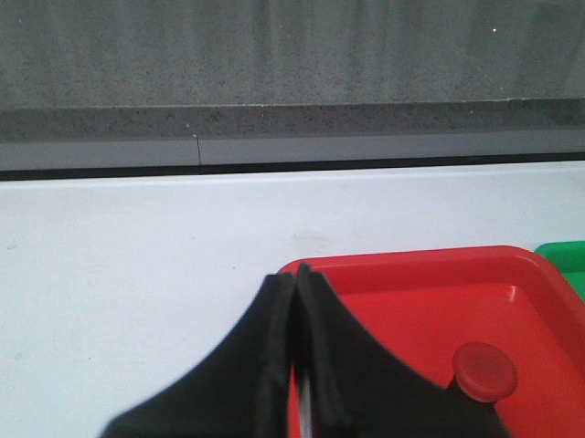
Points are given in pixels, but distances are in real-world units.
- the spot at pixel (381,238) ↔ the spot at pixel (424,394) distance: 432 mm
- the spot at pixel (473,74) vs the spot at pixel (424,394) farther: the spot at pixel (473,74)
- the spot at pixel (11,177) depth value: 566 mm
